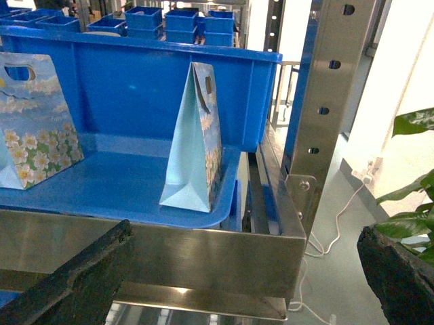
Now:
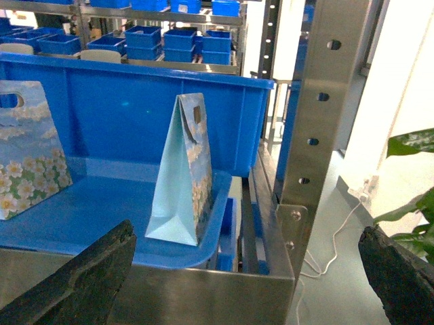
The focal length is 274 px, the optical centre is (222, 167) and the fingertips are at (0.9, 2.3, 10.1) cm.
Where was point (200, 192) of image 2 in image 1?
[212, 161]
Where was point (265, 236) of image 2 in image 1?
[276, 202]
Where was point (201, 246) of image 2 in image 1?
[213, 213]
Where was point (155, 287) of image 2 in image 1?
[172, 247]
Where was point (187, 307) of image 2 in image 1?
[202, 266]
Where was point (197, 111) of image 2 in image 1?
[208, 81]
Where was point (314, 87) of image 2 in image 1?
[326, 55]
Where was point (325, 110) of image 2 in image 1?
[336, 78]
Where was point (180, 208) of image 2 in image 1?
[193, 176]
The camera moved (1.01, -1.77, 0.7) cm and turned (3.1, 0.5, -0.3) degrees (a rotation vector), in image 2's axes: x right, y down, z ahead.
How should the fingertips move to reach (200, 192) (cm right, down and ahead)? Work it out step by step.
Match in image 1: (212, 161)
Lens distortion: small
Without the rotation = (212, 161) rotated by (-3.1, -0.5, 0.3) degrees = (210, 176)
Disparity in y = 176 - 192 = -16 px
Pixels from centre = 176 - 167 = 9 px
Depth = (focal length · move down - pixels from centre · move ahead) / disparity = (274 · (-1.77) - 9 · 0.7) / (-16) = (-484.98 - 6.3) / (-16) = -491.28 / (-16) = 30.7 cm
Right of the camera = (x - centre x) · depth / focal length = (200 - 222) · 30.7 / 274 = -2.5 cm
Down from the camera = (y - centre y) · depth / focal length = (192 - 167) · 30.7 / 274 = 2.8 cm
Offset = (right, down, depth) - fingertips = (-2.5, 2.8, 30.7) - (0.9, 2.3, 10.1) = (-3.4, 0.5, 20.6) cm
Would the fingertips close on that exact spot? no
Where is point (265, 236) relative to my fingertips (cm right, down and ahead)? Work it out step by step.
Match in image 1: (276, 202)
Lens distortion: small
Without the rotation = (276, 202) rotated by (-3.1, -0.5, 0.3) degrees = (274, 217)
Disparity in y = 217 - 236 = -19 px
Pixels from centre = 217 - 167 = 50 px
Depth = (focal length · move down - pixels from centre · move ahead) / disparity = (274 · (-1.77) - 50 · 0.7) / (-19) = (-484.98 - 35) / (-19) = -519.98 / (-19) = 27.4 cm
Right of the camera = (x - centre x) · depth / focal length = (265 - 222) · 27.4 / 274 = 4.3 cm
Down from the camera = (y - centre y) · depth / focal length = (236 - 167) · 27.4 / 274 = 6.9 cm
Offset = (right, down, depth) - fingertips = (4.3, 6.9, 27.4) - (0.9, 2.3, 10.1) = (3.4, 4.6, 17.3) cm
Would the fingertips close on that exact spot? no
